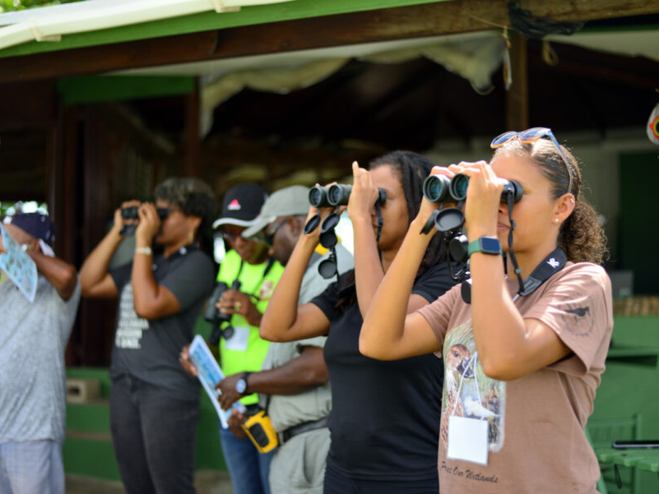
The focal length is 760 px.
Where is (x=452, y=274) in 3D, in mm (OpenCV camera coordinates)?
(282, 62, 1745)

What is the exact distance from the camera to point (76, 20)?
3.11 meters

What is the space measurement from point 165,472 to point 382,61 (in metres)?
2.95

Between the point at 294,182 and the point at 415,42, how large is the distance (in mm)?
3784

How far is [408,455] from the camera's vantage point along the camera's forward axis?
2.09m

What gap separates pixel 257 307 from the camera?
10.5 ft

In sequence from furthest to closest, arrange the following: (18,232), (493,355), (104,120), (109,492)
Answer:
(104,120) → (109,492) → (18,232) → (493,355)

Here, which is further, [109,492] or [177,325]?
[109,492]

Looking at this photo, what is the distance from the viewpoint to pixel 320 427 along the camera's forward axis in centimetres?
281

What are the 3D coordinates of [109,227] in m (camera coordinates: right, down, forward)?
(-1.81, -0.16, 6.23)

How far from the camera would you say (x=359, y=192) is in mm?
2155

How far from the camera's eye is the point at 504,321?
1.43 meters

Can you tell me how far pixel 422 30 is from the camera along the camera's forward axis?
3071 millimetres

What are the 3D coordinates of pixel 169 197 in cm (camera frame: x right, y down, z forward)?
(-79, -24, 371)

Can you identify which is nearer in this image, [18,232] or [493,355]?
[493,355]

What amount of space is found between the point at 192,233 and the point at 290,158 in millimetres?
4531

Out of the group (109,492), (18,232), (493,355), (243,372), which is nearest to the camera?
(493,355)

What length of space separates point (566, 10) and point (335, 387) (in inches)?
64.9

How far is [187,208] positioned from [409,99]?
4398 millimetres

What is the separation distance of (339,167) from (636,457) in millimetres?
6127

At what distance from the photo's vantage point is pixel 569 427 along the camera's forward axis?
4.84 ft

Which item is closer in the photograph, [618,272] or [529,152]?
[529,152]

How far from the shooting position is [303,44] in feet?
10.8
